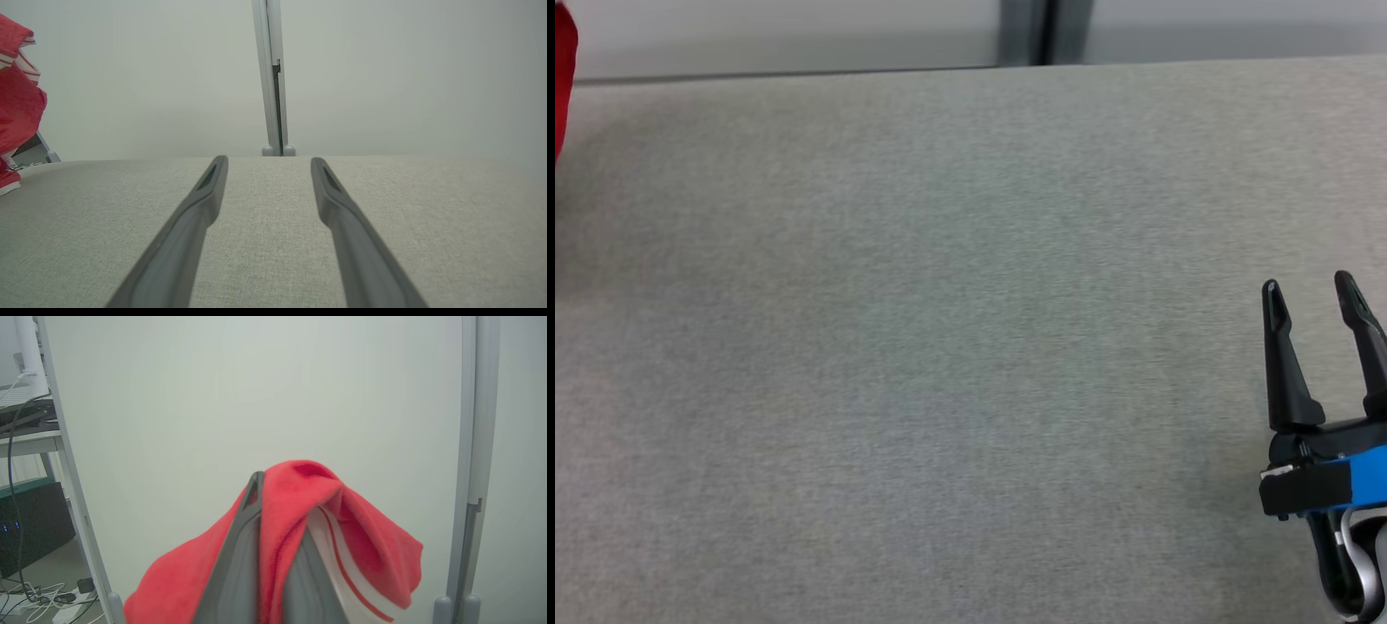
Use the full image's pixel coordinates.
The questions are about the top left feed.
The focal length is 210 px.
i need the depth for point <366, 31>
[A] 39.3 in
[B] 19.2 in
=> [B] 19.2 in
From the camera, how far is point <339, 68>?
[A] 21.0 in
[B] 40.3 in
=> [A] 21.0 in
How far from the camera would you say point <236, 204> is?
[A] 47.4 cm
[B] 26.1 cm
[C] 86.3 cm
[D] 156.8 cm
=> [B] 26.1 cm
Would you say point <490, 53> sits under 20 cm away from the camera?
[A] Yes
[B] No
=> [B] No
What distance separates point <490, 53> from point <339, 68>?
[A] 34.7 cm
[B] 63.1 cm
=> [A] 34.7 cm
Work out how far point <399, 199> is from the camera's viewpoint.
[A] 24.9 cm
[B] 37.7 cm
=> [A] 24.9 cm
